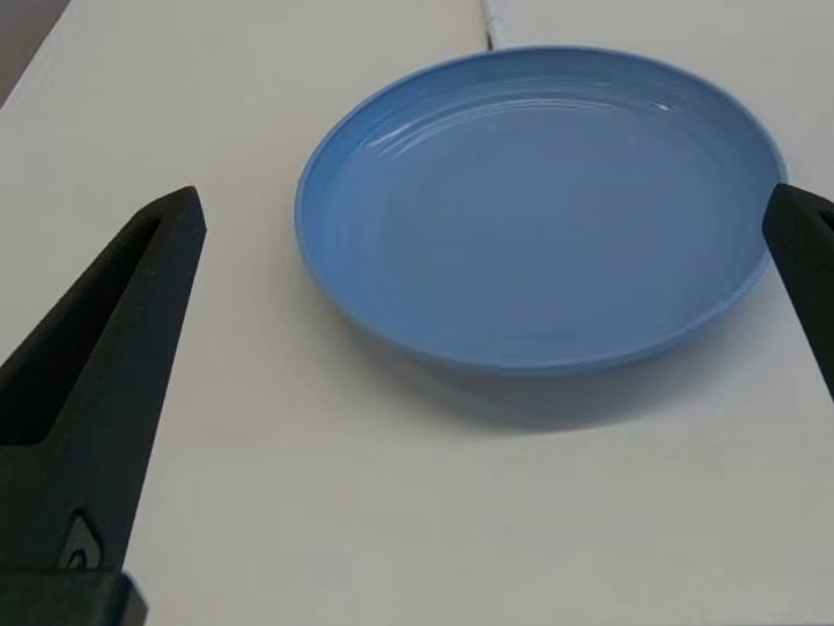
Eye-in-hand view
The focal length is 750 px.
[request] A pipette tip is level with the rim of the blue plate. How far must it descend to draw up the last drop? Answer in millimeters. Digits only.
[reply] 23
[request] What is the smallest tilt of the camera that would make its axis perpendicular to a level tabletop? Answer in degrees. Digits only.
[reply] 41
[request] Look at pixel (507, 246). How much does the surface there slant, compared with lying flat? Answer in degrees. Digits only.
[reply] 2
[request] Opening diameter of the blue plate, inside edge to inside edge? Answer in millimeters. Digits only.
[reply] 190
